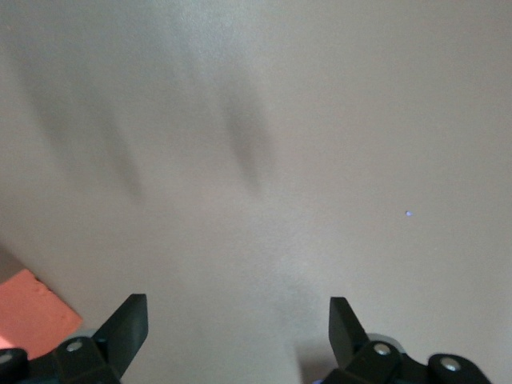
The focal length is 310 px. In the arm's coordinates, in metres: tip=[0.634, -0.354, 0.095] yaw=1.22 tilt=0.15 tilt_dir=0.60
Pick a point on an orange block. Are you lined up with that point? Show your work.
Orange block: at (36, 320)
Going straight down, the gripper lands at: (232, 249)
Error right in the image ≈ -0.152 m
Error up in the image ≈ -0.042 m
Image right, in the arm's axes = (cos(yaw), sin(yaw)) = (cos(1.22), sin(1.22)) = (0.344, 0.939)
Image up, in the arm's axes = (-sin(yaw), cos(yaw)) = (-0.939, 0.344)
Move = error right × image right + error up × image up = -0.152 × (0.344, 0.939) + (-0.042) × (-0.939, 0.344) = (-0.013, -0.157) m
Target = tip + move = (0.634, -0.354) + (-0.013, -0.157) = (0.621, -0.511) m
Length of the move = √((-0.013)² + (-0.157)²) = 0.158 m
Lined up (within 0.02 m)? 0.158 ≥ 0.02, so no
